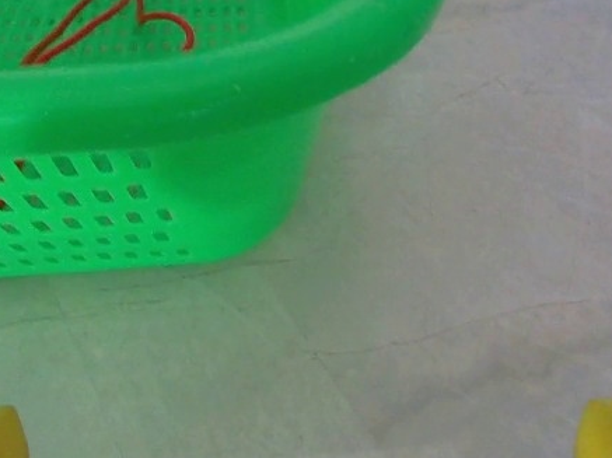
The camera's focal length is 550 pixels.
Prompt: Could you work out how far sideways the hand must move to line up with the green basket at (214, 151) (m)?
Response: 0.016 m to the left.

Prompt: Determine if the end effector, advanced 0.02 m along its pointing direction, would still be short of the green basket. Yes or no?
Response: Yes.

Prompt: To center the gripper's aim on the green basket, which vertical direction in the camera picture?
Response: Up.

